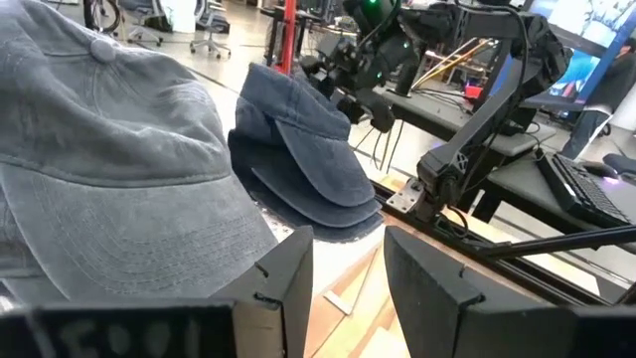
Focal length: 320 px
Operator: what is distance of the point at (394,316) to the camera
Options: 129 millimeters | 310 millimeters | 200 millimeters | 480 millimeters
Robot: 480 millimeters
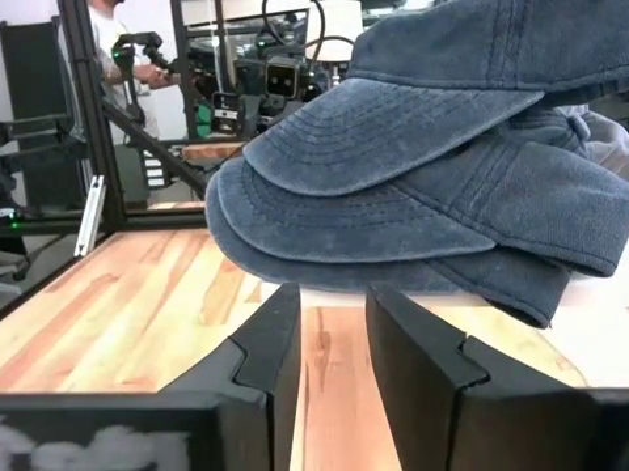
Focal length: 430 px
Operator: what is distance of the point at (515,217) to the camera
Options: 181 millimeters | 605 millimeters | 331 millimeters | 99 millimeters
Robot: 181 millimeters
